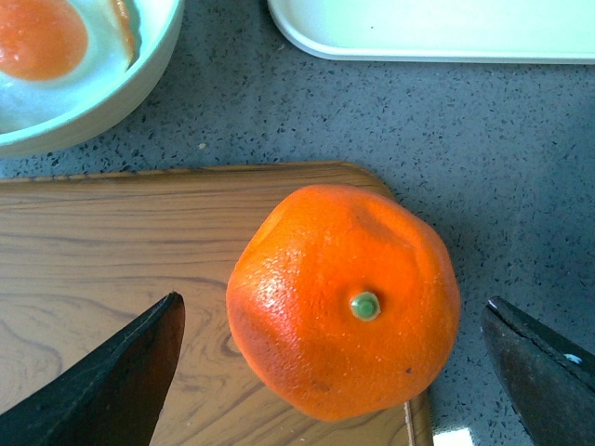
Question: To center the orange @ column 344, row 301 on the gripper's axis, what sideways and vertical motion is required? Answer in a sentence.
Answer: Shift it 0.4cm right and 0.3cm up.

Question: Please find the distance between the wooden board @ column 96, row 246 and the gripper's fingertips. Tell me briefly.
Answer: Approximately 10.3cm.

Question: please estimate depth for the orange @ column 344, row 301
Tell me briefly.
Answer: Around 9.9cm.

